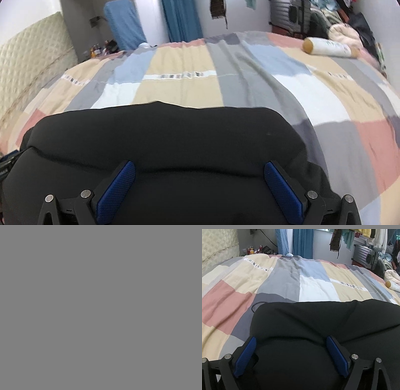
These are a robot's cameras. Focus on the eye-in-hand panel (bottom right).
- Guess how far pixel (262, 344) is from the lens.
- around 11.0 cm
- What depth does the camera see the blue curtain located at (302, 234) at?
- around 137.6 cm
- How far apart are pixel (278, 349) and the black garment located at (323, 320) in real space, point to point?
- around 7.5 cm
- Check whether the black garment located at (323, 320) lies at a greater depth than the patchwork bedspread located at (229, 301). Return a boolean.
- false
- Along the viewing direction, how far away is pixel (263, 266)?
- around 45.5 cm
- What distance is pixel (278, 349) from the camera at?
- around 10.7 cm
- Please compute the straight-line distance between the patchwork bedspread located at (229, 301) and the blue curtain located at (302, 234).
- around 179.1 cm
